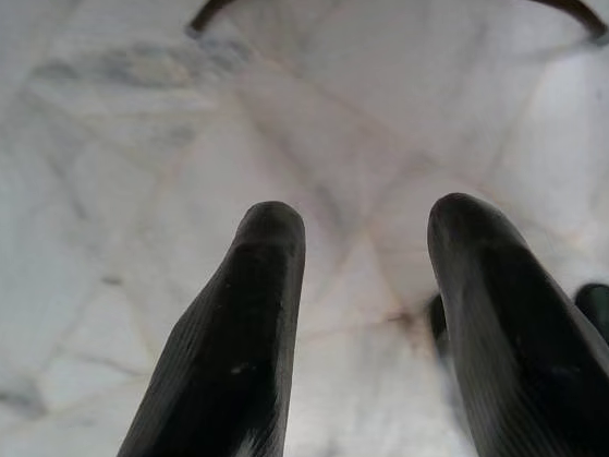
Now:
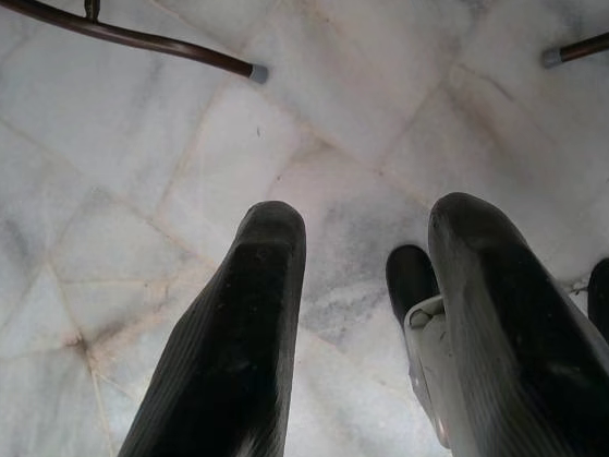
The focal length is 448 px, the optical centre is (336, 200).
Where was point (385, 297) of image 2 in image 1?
hidden
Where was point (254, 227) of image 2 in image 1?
on the gripper
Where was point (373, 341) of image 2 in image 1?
hidden
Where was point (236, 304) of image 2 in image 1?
on the gripper
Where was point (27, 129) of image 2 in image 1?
out of view
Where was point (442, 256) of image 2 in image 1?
on the gripper
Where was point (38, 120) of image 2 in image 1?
out of view
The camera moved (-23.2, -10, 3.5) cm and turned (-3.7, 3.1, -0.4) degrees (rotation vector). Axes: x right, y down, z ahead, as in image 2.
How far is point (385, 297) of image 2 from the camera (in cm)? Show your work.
Match in image 1: hidden, so can't triangulate
Depth ≈ 65.0 cm
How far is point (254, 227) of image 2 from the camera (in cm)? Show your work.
Match in image 1: it moves with the camera, so can't triangulate
Depth ≈ 8.3 cm
